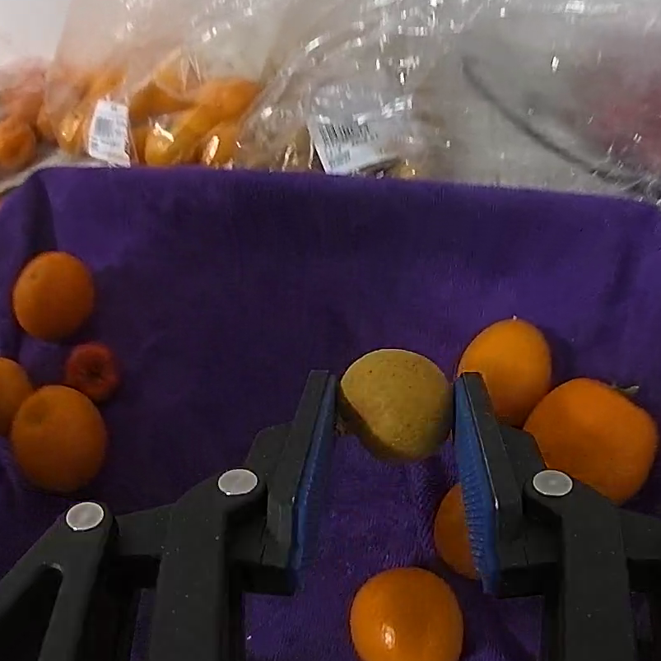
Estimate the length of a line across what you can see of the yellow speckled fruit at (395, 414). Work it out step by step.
True span ≈ 2.6 cm
Edge pixels: (395, 349), (395, 460)
Span in the image = 460 - 349 = 111 px
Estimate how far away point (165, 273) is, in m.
0.22
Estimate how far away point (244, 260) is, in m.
0.22
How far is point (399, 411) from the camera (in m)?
0.11
